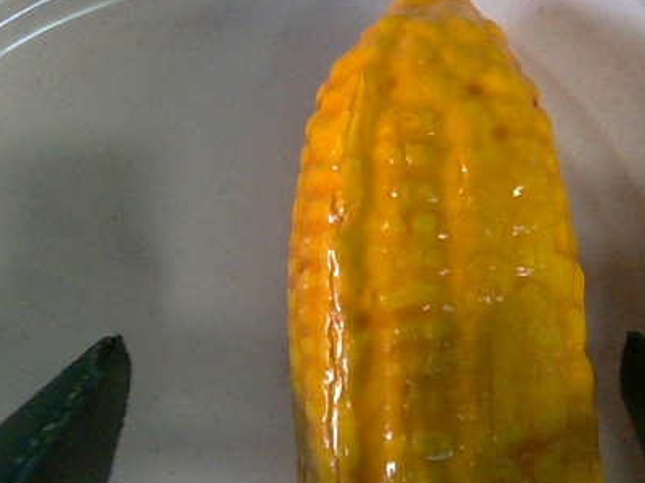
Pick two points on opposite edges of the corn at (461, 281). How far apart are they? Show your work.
Actual size: about 4.0 cm
Opposite edges: (290, 284), (584, 280)
Size in pixels = sqrt((584 - 290)^2 + (284 - 280)^2) = 294 px
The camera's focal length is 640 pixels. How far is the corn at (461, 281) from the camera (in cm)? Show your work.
Distance = focal length * actual size / size in pixels = 640 * 4.0 / 294 = 8.7 cm
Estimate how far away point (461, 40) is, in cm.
9.3
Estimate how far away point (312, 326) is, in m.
0.085
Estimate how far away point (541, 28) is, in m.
0.107
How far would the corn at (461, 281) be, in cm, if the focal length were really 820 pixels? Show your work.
Distance = focal length * actual size / size in pixels = 820 * 4.0 / 294 = 11.2 cm
